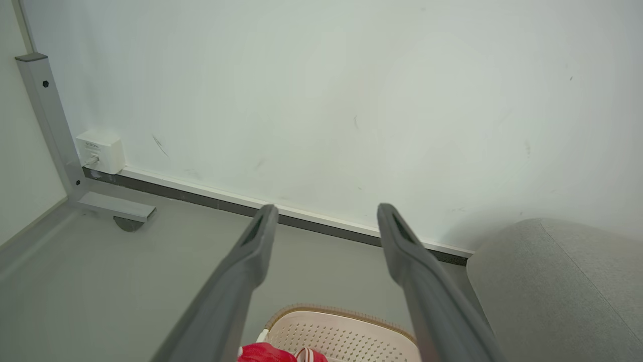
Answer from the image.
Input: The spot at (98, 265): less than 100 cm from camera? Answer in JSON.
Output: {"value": true}
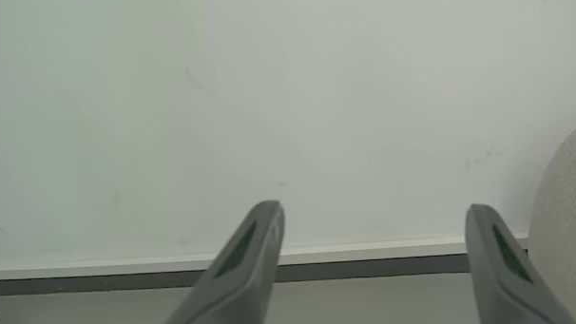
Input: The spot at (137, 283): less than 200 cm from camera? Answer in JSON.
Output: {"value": true}
